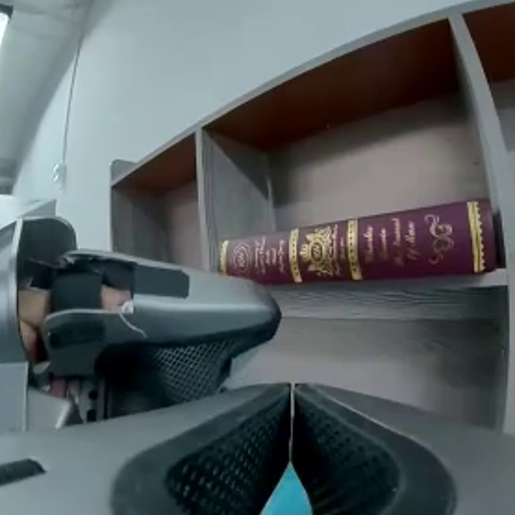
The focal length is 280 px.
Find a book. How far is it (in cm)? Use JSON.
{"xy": [439, 239], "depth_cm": 15.5}
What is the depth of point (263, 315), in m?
0.11
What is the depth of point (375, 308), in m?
0.33
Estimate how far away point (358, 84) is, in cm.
26.9
